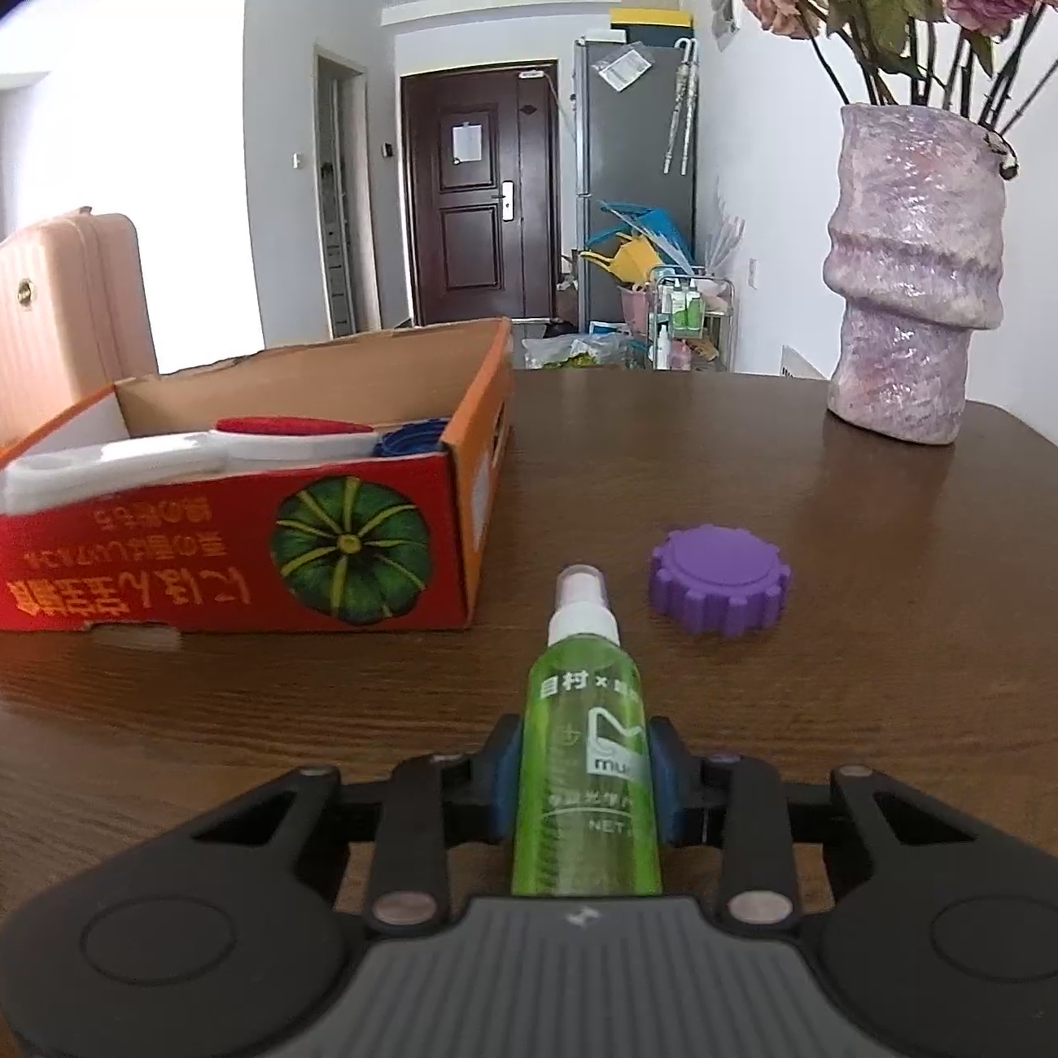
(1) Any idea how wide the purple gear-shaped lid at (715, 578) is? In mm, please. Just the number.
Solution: 53
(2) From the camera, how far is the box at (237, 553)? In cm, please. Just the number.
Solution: 19.1
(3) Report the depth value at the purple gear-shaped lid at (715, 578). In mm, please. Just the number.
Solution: 217
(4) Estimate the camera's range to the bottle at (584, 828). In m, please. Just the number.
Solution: 0.109
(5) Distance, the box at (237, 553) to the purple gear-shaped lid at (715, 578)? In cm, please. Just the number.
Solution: 17.4
